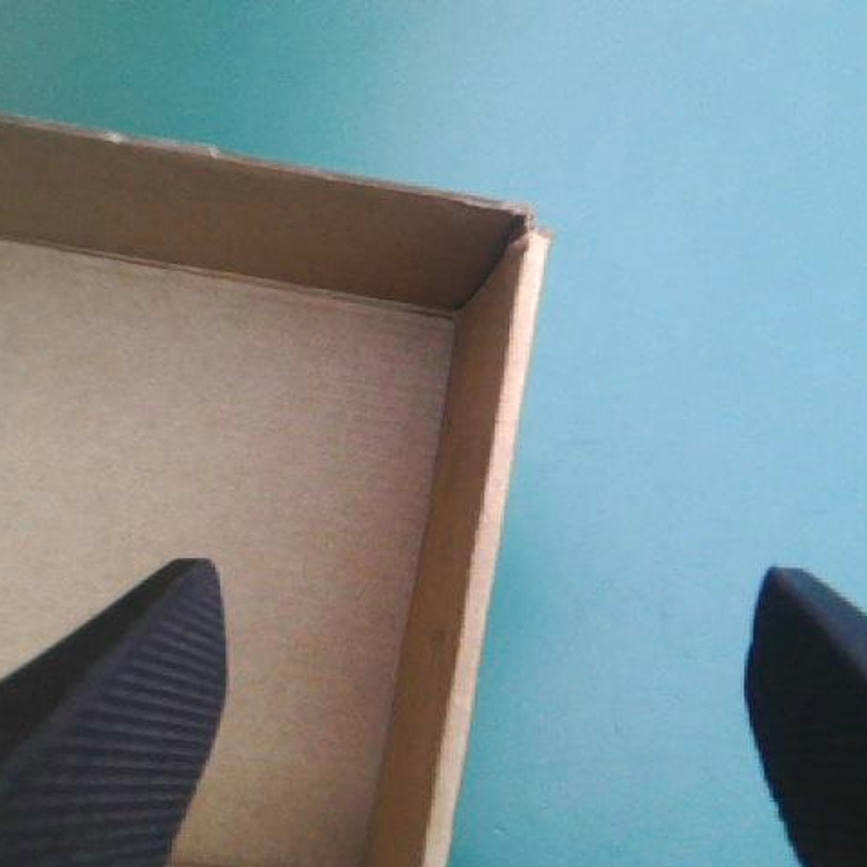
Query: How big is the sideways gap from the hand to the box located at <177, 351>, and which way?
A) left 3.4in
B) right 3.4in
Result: A)
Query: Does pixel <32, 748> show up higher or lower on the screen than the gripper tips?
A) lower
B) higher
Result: A)
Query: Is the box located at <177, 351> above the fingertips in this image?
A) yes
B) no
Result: A)
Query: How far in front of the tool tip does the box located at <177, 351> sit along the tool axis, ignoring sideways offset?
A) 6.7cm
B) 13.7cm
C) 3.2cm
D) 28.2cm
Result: B)
